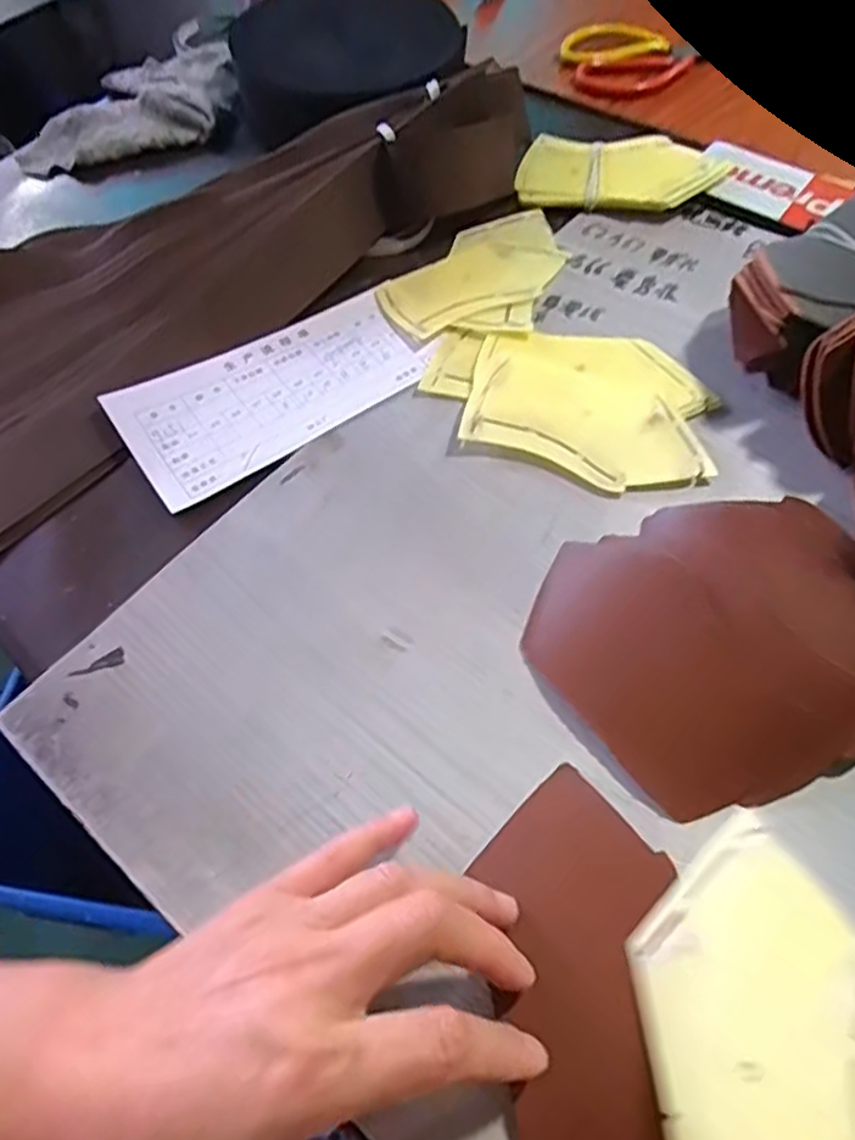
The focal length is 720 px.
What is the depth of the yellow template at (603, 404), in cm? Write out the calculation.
Endpoints: (457, 435), (706, 451)
Physical size ≈ 14.7 cm
Size in pixels = √((706 − 457)² + (451 − 435)²) = 250 px
Depth = focal length × physical size / size in pixels = 720 × 14.7 / 250 = 42.3 cm
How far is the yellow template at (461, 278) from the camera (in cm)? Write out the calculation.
Endpoints: (394, 327), (553, 234)
Physical size ≈ 12.6 cm
Size in pixels = √((553 − 394)² + (327 − 234)²) = 184 px
Depth = focal length × physical size / size in pixels = 720 × 12.6 / 184 = 49.3 cm
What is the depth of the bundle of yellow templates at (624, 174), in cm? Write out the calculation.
Endpoints: (516, 172), (730, 172)
Physical size ≈ 15.9 cm
Size in pixels = 730 − 516 = 214 px
Depth = focal length × physical size / size in pixels = 720 × 15.9 / 214 = 53.5 cm
